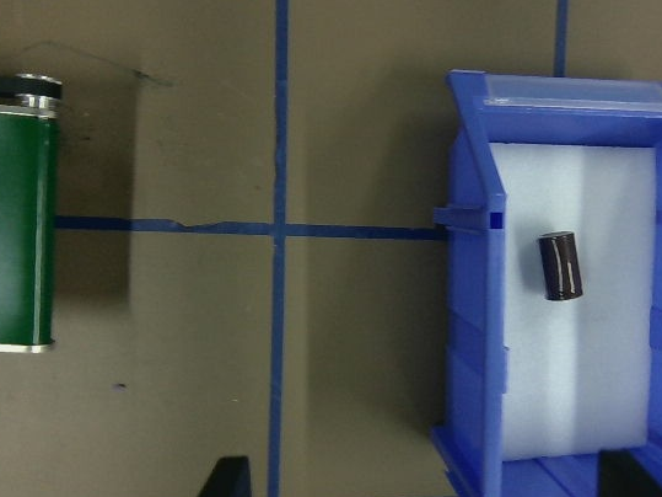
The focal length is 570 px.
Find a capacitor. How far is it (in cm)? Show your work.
Location: (559, 245)
Endpoints: (555, 231), (565, 300)
Apparent size = sqrt((565 - 555)^2 + (300 - 231)^2) = 70 px
True size ≈ 5.5 cm
Depth = focal length * true size / apparent size = 570 * 5.5 / 70 = 44.8 cm
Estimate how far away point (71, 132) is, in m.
0.43
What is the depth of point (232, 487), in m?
0.13
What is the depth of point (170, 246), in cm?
45.0
